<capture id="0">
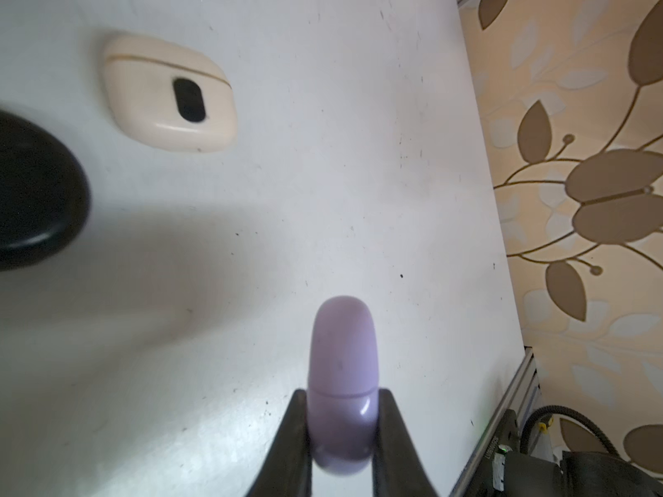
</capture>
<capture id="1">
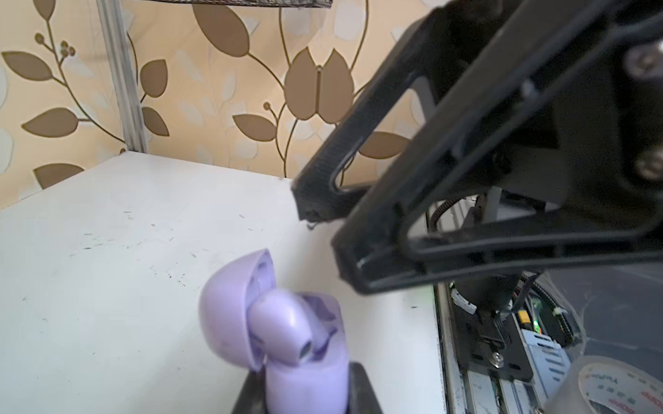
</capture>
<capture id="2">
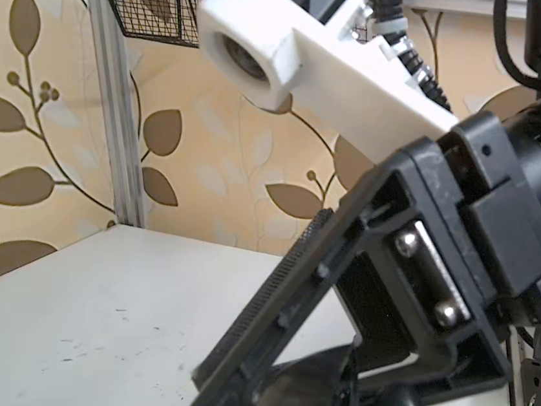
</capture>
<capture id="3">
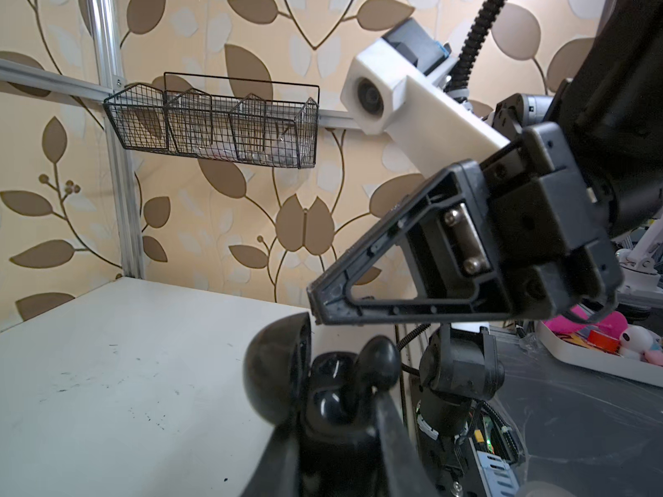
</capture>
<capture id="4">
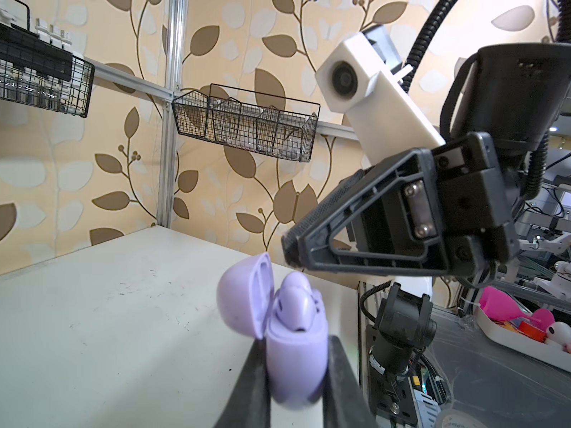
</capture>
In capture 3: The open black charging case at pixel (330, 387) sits 7.9 centimeters from the camera.
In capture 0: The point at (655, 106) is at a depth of 41.9 centimeters.
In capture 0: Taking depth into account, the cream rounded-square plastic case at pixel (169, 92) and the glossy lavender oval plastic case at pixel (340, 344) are 12.2 centimeters apart.
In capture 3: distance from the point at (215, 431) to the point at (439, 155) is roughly 40.6 centimeters
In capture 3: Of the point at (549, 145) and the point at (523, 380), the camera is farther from the point at (523, 380).
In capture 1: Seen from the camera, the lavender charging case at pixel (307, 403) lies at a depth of 6.8 centimeters.
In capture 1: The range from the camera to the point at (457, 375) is 33.6 centimeters.
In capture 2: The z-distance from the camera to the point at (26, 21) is 76.8 centimeters.
